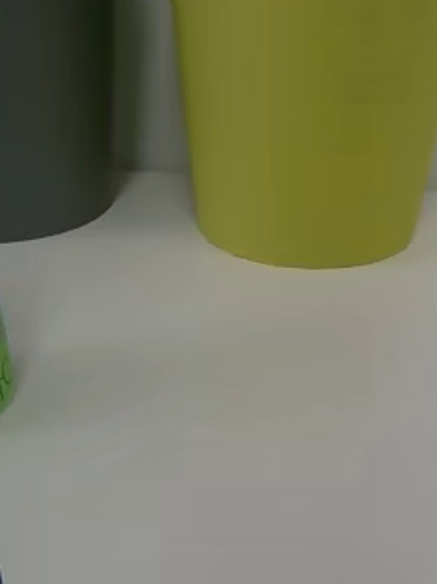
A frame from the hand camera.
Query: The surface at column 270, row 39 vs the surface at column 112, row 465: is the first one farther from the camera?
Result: yep
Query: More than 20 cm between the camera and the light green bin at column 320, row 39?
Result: yep
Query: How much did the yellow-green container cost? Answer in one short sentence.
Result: I can't tell its price from the photo.
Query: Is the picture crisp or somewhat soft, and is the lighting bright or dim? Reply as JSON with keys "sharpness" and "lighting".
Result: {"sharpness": "somewhat soft", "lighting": "dim"}
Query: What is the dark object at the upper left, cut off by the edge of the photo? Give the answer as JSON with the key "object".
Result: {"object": "gray bin"}
